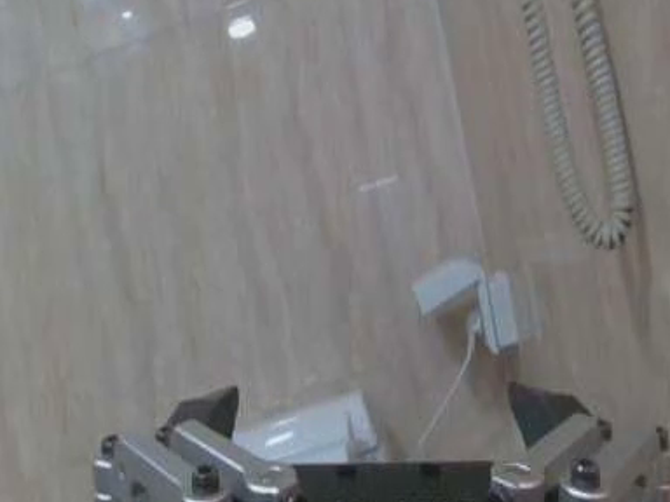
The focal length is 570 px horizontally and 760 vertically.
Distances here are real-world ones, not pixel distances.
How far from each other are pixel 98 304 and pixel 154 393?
14.8 cm

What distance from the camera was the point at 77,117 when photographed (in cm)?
97.7

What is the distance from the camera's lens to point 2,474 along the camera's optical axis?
99.8 cm

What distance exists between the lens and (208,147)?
0.961 meters

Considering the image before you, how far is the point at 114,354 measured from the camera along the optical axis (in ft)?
3.205

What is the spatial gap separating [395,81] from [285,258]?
286 millimetres

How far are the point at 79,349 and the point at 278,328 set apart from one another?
1.130 feet

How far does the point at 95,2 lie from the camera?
3.187ft

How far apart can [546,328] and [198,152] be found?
0.593 metres

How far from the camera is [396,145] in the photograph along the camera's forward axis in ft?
3.046

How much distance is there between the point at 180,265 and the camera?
0.967 m

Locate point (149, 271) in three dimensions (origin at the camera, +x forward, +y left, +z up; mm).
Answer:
(971, 314, -24)

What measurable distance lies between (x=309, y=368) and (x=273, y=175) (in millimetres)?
249

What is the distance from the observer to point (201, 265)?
96.5cm

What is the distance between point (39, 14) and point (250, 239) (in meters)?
0.470

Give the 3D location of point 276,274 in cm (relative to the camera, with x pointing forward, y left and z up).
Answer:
(95.2, 9.7, -2.8)

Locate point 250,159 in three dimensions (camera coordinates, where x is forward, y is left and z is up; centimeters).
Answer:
(95.4, 14.1, 11.7)

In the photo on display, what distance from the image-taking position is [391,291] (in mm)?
932
